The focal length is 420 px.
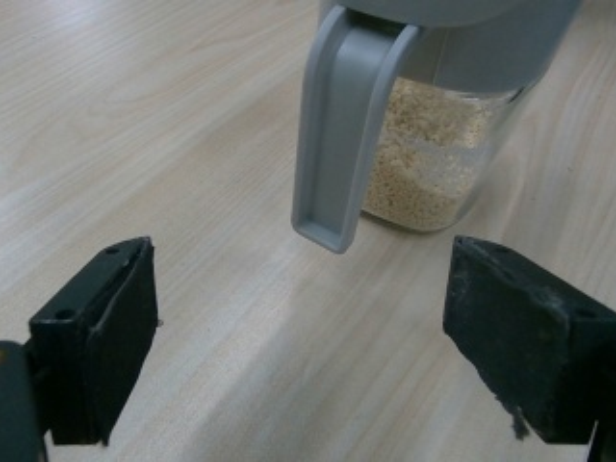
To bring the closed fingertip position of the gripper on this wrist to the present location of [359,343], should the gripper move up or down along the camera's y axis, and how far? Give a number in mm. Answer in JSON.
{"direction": "down", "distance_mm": 32}

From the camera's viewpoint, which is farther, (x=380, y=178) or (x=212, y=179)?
(x=212, y=179)

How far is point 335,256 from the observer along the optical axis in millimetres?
171

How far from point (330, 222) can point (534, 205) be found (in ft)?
0.352

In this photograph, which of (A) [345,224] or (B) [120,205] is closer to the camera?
(A) [345,224]

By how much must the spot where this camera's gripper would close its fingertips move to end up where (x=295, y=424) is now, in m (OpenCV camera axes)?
(-0.003, 0.053, 0.016)

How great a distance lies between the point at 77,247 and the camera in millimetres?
166

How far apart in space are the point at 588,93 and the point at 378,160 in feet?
0.554

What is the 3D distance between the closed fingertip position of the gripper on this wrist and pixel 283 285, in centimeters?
4.9

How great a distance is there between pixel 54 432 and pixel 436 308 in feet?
0.422

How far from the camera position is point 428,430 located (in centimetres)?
13.2

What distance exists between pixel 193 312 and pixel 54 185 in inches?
3.93

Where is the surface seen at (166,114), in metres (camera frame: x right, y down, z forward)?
(-0.078, -0.064, 0.223)

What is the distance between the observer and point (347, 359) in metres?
0.144

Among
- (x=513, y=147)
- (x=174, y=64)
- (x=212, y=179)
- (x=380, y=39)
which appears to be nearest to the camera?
(x=380, y=39)

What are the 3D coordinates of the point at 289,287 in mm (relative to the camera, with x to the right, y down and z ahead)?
(-7, 22, 160)

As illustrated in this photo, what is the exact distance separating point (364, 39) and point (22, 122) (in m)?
0.205

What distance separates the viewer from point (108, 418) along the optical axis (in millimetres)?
68

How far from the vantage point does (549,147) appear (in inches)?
8.57

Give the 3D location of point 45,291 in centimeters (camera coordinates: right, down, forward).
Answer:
(-10.2, 2.4, 15.3)

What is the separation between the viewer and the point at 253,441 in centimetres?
12.6

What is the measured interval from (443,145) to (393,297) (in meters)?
0.057

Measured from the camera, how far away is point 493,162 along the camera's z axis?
0.209 m

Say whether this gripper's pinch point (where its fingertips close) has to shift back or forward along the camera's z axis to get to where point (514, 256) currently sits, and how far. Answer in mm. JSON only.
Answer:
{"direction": "back", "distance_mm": 25}

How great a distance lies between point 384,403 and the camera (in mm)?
136

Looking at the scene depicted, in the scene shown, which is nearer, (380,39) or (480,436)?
(380,39)

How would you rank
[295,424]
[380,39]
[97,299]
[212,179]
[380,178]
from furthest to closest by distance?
[212,179] > [380,178] > [295,424] > [380,39] > [97,299]
